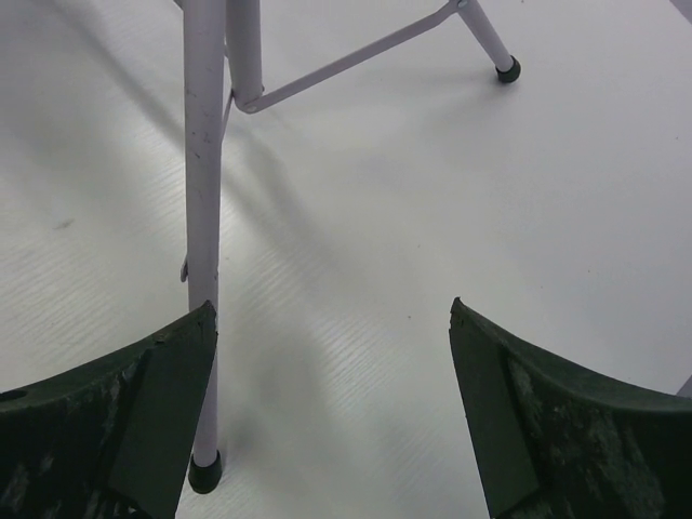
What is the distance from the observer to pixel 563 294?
0.348 m

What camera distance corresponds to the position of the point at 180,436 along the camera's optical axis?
4.60 inches

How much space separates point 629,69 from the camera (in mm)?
422

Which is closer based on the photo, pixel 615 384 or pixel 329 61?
pixel 615 384

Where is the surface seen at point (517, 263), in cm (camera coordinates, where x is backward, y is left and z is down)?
(-34.7, -13.8, 0.1)

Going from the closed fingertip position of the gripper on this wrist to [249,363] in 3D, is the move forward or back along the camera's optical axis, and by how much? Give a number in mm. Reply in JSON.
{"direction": "forward", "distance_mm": 140}

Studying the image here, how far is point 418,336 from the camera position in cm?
31.7

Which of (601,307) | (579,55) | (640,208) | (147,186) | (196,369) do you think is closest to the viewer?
(196,369)

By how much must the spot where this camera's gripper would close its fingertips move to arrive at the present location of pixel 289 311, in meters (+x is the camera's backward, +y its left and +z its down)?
(-0.154, 0.036, 0.016)

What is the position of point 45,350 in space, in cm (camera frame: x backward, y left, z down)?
(-26.8, 19.4, 5.7)

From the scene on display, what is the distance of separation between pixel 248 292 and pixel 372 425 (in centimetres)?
12.8

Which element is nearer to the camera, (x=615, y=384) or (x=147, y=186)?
(x=615, y=384)

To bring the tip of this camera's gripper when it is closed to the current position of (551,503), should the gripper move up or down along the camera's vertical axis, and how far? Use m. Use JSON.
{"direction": "down", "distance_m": 0.025}

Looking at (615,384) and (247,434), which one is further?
(247,434)

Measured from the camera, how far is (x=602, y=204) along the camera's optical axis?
37.7 centimetres

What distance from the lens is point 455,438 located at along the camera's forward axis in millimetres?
304

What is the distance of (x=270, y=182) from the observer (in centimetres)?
32.3

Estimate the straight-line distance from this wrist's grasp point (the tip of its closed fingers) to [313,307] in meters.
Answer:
0.159

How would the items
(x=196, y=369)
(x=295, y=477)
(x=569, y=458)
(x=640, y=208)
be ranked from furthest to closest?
1. (x=640, y=208)
2. (x=295, y=477)
3. (x=196, y=369)
4. (x=569, y=458)

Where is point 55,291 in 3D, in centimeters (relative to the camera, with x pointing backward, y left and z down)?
(-27.7, 19.4, 2.0)

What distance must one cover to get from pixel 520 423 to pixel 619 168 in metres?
0.390

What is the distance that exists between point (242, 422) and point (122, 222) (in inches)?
6.34

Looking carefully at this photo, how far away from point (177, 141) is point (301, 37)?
139 millimetres

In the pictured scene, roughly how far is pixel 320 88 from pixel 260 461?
0.286 m

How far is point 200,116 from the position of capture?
141 mm

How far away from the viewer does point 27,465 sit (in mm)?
62

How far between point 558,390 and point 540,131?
1.197ft
